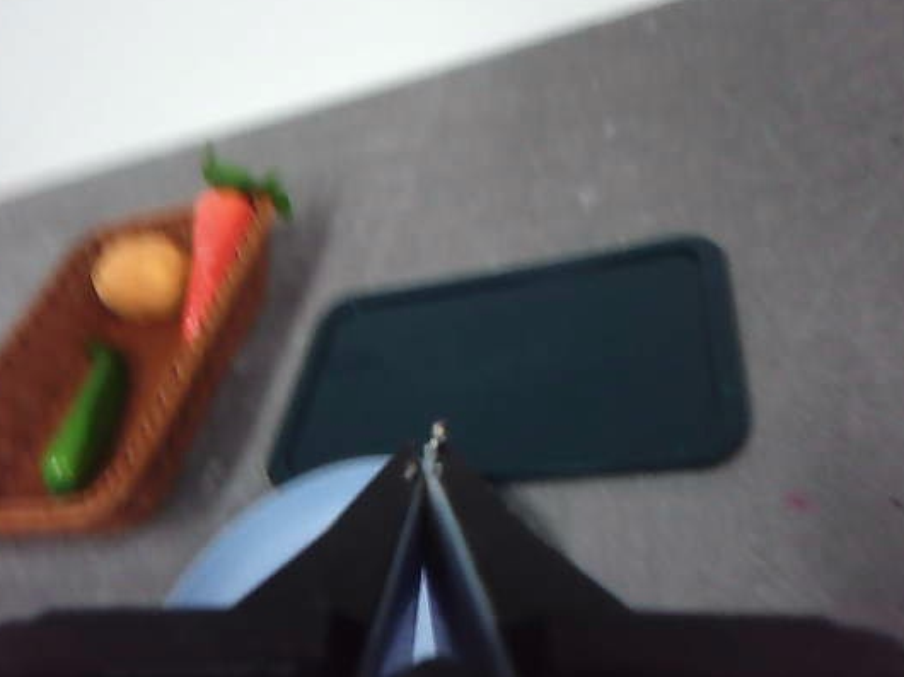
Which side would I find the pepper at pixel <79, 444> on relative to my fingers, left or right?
left
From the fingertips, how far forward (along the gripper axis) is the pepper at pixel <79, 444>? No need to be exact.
around 31 centimeters
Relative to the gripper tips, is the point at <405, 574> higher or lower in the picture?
lower
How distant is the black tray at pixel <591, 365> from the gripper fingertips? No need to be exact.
around 31 centimeters
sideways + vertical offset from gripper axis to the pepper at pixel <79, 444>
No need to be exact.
left 22 centimeters, then down 18 centimeters
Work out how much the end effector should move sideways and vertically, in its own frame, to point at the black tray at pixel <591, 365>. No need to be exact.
right 9 centimeters, then down 11 centimeters
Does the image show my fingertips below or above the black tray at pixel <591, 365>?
below
